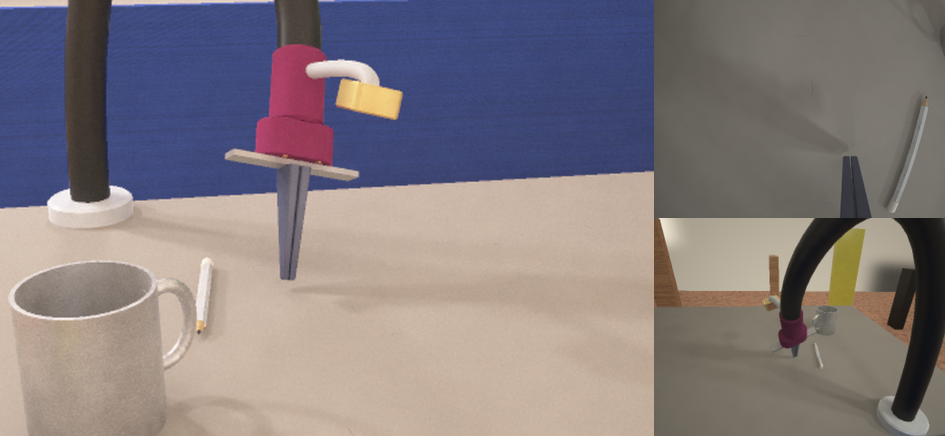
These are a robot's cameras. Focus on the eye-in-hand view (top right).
What's the distance from my viewpoint to the surface at (891, 130)? -> 16.3 centimetres
depth from camera for the pencil seen at (909, 157) -> 15.5 centimetres
Estimate the camera's range to the surface at (938, 29). -> 17.4 centimetres
What depth would a depth sensor at the camera report for the surface at (721, 52)? -> 15.6 centimetres
What's the camera depth reading for the surface at (886, 164)? -> 16.1 centimetres
